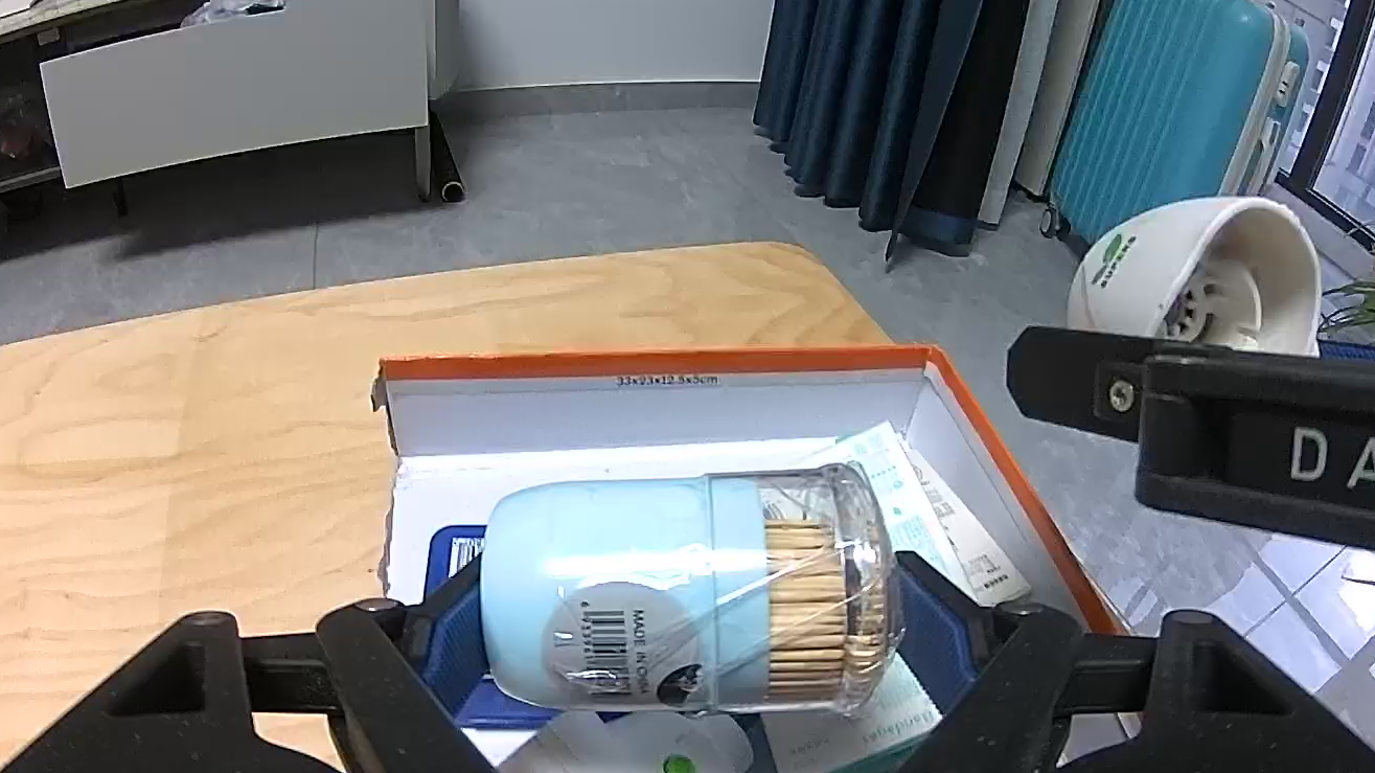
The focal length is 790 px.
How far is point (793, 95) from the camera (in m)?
1.479
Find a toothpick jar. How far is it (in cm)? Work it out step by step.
Pixel: (692, 599)
Edge pixels: (482, 608), (898, 585)
Size in the image = √((898 - 482)² + (608 - 585)²) = 417 px
Physical size ≈ 7.1 cm
Depth = focal length × physical size / size in the image = 790 × 7.1 / 417 = 13.5 cm
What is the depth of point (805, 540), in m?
0.129
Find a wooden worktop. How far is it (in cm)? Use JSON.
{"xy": [130, 447], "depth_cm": 26.4}
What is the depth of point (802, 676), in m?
0.125
